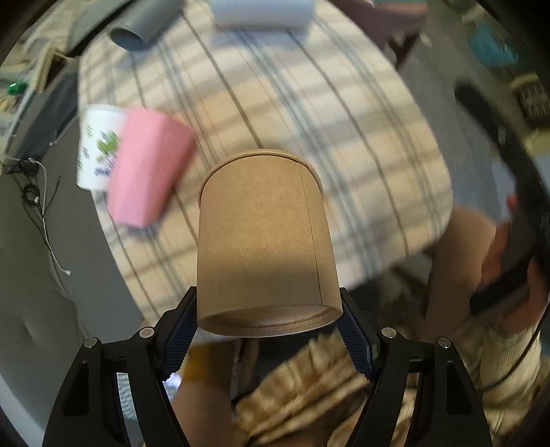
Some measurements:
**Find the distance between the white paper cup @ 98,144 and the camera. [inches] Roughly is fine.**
5

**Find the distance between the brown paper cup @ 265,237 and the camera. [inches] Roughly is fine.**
3

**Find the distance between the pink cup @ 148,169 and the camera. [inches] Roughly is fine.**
5

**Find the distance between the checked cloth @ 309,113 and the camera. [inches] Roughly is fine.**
7

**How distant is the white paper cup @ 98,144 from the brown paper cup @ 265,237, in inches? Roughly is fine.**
7

